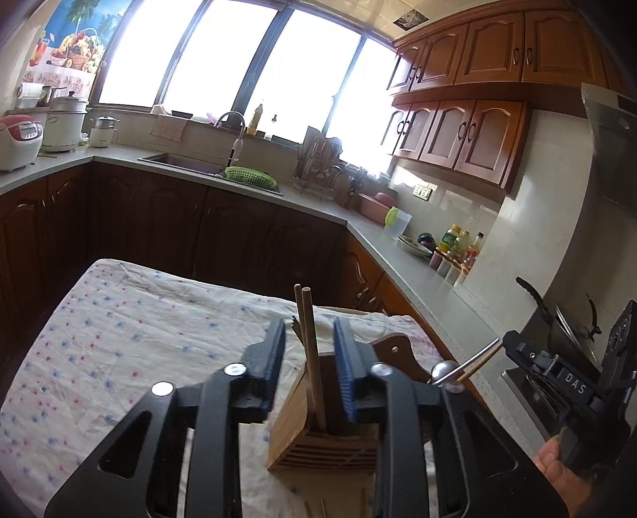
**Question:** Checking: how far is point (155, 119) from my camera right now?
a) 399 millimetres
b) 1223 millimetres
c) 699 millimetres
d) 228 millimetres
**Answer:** b) 1223 millimetres

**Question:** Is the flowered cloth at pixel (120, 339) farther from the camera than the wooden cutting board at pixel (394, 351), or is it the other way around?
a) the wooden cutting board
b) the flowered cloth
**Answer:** b) the flowered cloth

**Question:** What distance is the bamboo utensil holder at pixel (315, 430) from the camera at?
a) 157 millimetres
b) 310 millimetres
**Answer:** a) 157 millimetres

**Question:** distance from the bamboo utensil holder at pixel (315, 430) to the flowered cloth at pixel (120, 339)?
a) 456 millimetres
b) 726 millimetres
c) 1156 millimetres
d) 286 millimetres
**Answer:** d) 286 millimetres

